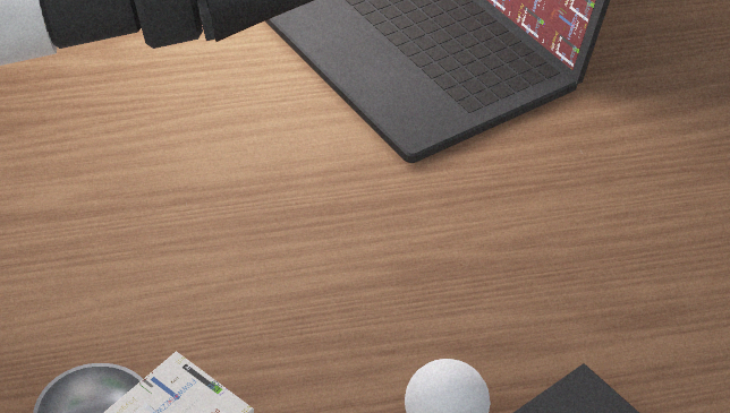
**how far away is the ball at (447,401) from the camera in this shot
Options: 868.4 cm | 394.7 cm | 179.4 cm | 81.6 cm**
81.6 cm

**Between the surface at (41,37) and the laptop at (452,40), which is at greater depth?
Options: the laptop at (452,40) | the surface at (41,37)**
the laptop at (452,40)

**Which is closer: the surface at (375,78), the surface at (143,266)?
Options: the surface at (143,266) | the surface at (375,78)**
the surface at (143,266)

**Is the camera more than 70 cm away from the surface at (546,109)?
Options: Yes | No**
Yes

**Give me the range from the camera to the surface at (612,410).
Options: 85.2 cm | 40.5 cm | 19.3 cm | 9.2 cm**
85.2 cm

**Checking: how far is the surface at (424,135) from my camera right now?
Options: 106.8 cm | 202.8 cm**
106.8 cm

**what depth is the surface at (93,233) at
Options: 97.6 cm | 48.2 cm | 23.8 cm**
97.6 cm

